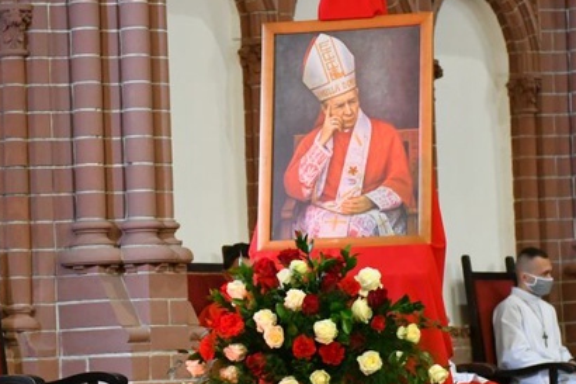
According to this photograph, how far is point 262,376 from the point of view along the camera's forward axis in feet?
29.6

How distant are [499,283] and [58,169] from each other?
4.02 metres

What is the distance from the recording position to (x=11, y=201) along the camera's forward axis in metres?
13.7

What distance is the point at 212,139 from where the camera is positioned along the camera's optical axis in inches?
608

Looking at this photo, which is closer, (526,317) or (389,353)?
(389,353)

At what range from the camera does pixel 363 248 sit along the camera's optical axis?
375 inches

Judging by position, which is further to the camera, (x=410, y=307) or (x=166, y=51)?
(x=166, y=51)

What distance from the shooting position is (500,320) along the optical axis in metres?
16.4

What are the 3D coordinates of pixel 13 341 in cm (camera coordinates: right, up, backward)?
(-134, -73, -1364)

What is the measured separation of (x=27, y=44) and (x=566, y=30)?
210 inches

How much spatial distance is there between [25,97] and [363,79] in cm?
446

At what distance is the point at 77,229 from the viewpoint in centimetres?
1377

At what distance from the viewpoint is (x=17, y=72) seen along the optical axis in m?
13.8

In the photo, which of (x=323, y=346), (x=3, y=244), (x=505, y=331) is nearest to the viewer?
(x=323, y=346)

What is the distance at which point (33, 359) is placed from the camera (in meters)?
13.6

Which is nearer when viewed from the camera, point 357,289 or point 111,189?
point 357,289

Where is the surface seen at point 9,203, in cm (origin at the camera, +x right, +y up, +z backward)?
(-137, -5, -1374)

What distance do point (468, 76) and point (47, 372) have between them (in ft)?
16.8

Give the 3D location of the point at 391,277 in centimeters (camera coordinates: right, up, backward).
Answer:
(35, -29, -951)

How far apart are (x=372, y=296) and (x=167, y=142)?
16.7 feet

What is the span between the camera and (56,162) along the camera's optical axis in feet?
45.5

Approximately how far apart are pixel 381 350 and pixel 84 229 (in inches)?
194

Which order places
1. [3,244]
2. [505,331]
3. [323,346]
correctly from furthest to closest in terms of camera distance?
1. [505,331]
2. [3,244]
3. [323,346]
